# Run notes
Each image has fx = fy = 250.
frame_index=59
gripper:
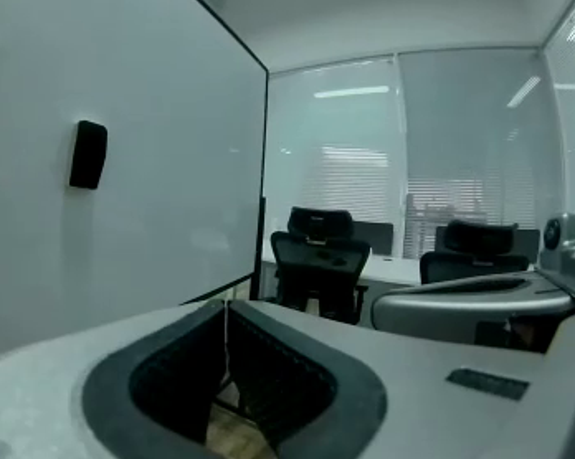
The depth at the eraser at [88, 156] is 0.29 m.
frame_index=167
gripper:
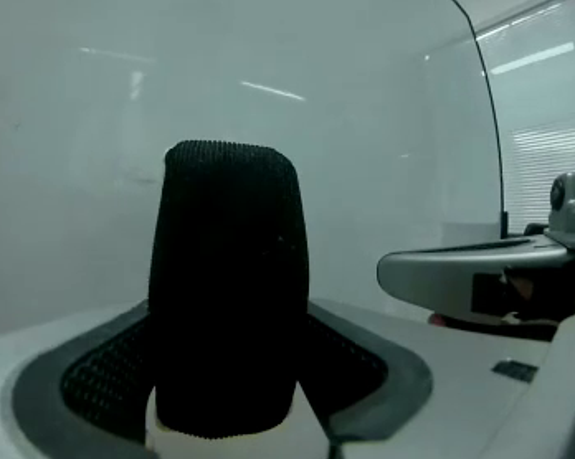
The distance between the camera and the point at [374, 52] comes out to 0.25 m.
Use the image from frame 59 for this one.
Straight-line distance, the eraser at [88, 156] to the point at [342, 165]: 1.88 m.
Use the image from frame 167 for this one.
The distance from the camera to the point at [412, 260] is 0.14 m.
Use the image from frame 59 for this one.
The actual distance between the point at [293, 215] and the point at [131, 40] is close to 1.07 m.
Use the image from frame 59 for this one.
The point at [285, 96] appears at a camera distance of 2.07 m.
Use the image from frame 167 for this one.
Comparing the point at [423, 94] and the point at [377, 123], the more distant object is the point at [423, 94].
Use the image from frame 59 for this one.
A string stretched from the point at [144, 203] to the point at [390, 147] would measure 1.82 m.
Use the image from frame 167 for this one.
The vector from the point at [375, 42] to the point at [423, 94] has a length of 0.10 m.
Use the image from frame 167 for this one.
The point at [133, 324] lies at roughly 0.08 m from the camera.
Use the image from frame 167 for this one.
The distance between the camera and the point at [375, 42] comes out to 0.25 m.
